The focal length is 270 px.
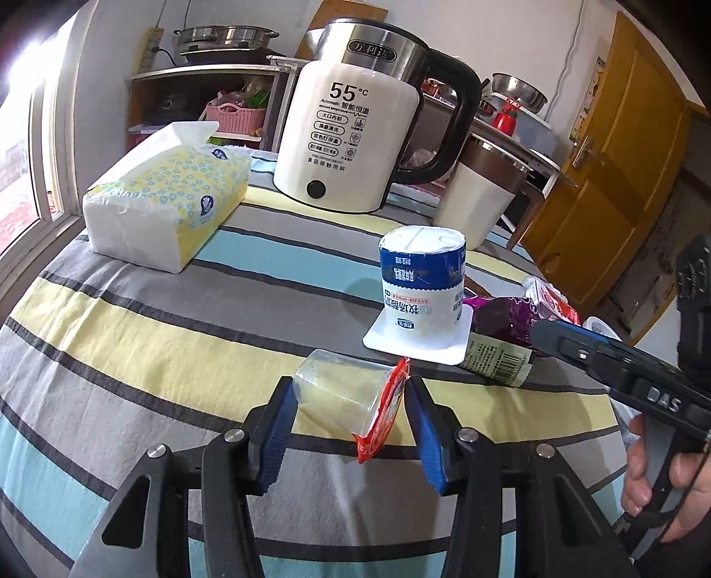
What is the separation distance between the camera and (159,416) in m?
0.097

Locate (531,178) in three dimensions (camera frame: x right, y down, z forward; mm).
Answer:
(940, -696, 1085)

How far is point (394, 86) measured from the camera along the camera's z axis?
0.196 metres

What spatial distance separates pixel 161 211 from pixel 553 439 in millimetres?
313

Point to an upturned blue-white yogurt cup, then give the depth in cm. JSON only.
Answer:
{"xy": [422, 284], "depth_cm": 13.2}

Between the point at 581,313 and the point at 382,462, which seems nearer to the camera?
the point at 382,462

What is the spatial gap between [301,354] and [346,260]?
0.102 m

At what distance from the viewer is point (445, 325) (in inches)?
5.57

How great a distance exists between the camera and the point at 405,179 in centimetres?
29.9

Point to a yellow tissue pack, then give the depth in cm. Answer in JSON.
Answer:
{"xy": [169, 195], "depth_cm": 13.2}

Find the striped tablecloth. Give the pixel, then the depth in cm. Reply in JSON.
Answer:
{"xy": [155, 333], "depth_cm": 12.4}

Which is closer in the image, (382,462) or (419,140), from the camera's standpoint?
(382,462)

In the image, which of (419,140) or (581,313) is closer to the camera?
(419,140)

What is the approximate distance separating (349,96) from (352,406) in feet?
0.837

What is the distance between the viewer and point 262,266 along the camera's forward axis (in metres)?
0.188

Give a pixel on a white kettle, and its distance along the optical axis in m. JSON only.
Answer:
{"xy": [355, 133], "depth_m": 0.225}

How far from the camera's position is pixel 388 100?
0.205 meters

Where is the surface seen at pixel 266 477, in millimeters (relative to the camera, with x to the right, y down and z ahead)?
(-25, 49, 67)

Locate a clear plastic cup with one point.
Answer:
(342, 395)

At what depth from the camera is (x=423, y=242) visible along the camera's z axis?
133 millimetres

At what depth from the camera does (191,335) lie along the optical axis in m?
0.132

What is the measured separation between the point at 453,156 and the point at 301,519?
35.0cm
